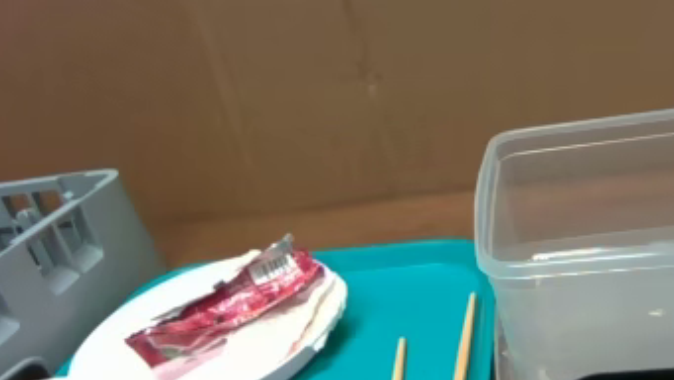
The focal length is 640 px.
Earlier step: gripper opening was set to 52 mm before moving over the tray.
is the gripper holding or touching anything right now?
No, nothing appears to be held or touched by the gripper.
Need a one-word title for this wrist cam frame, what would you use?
Cleanup
Quick one: the surface at 443,363 or the surface at 348,151, which is farther out from the camera?
the surface at 348,151
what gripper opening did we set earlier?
52 mm
Guess how far the surface at 627,363 is from the lens. Measure in cm.
29.2 cm
closer one? the brown cardboard wall at 414,0 / the surface at 319,196
the brown cardboard wall at 414,0
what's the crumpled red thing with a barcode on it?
An empty-looking wrapper
What distance separates the surface at 321,226 from the camera in cm?
63.4 cm
